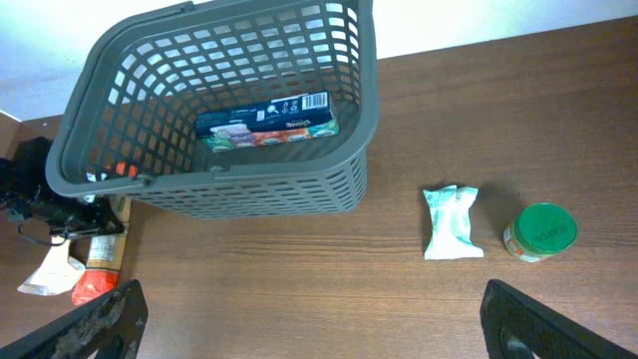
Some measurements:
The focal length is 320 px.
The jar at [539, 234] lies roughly 44 centimetres from the fingertips.
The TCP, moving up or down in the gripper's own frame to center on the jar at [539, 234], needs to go 17 centimetres down.
